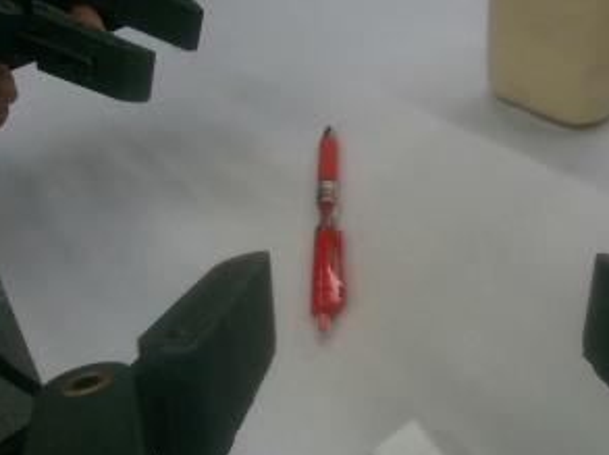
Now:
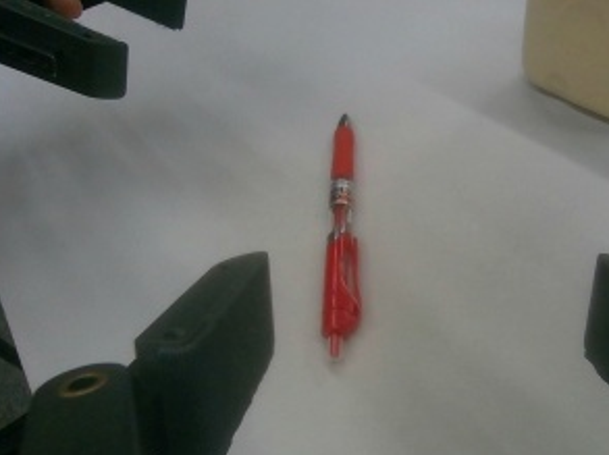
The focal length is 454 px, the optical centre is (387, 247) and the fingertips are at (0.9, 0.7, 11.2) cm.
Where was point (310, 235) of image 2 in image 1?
[300, 230]
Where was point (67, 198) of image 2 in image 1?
[79, 210]
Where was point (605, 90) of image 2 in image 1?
[560, 97]
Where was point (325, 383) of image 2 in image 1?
[314, 357]
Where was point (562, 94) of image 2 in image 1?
[523, 103]
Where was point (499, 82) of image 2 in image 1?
[468, 96]
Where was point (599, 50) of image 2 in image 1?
[551, 62]
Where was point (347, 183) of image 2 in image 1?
[331, 184]
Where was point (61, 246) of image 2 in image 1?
[72, 253]
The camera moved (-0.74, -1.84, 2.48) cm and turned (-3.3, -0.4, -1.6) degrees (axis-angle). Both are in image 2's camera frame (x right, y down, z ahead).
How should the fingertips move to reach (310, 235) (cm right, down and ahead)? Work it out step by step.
Match in image 1: (300, 230)
Lens distortion: small
Corrected for the turn = (300, 230) rotated by (3.3, 0.4, 1.6) degrees = (304, 201)
Disparity in y = 201 - 235 = -34 px
Pixels from centre = 201 - 247 = -46 px
Depth = (focal length * move down - pixels from centre * move ahead) / disparity = (454 * (-1.84) - (-46) * 2.48) / (-34) = (-835.36 - (-114.08)) / (-34) = -721.28 / (-34) = 21.2 cm
Right of the camera = (x - centre x) * depth / focal length = (310 - 387) * 21.2 / 454 = -3.6 cm
Down from the camera = (y - centre y) * depth / focal length = (235 - 247) * 21.2 / 454 = -0.6 cm
From the fingertips = (right, down, depth) - fingertips = (-3.6, -0.6, 21.2) - (0.9, 0.7, 11.2) = (-4.5, -1.3, 10.0) cm
Between the fingers? no
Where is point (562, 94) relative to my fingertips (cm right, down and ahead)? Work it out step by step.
Match in image 1: (523, 103)
Lens distortion: small
Corrected for the turn = (523, 103) rotated by (3.3, 0.4, 1.6) degrees = (534, 77)
Disparity in x = 534 - 562 = -28 px
Pixels from centre = 534 - 387 = 147 px
Depth = (focal length * move right - pixels from centre * move ahead) / disparity = (454 * (-0.74) - 147 * 2.48) / (-28) = (-335.96 - 364.56) / (-28) = -700.52 / (-28) = 25.0 cm
Right of the camera = (x - centre x) * depth / focal length = (562 - 387) * 25.0 / 454 = 9.6 cm
Down from the camera = (y - centre y) * depth / focal length = (94 - 247) * 25.0 / 454 = -8.4 cm
From the fingertips = (right, down, depth) - fingertips = (9.6, -8.4, 25.0) - (0.9, 0.7, 11.2) = (8.7, -9.1, 13.8) cm
Between the fingers? no
